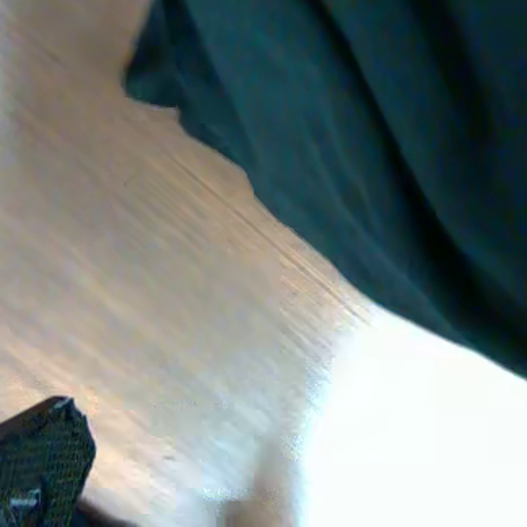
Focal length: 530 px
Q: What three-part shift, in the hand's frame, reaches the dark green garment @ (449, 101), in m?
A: It needs 0.063 metres right, 0.019 metres up and 0.210 metres forward.
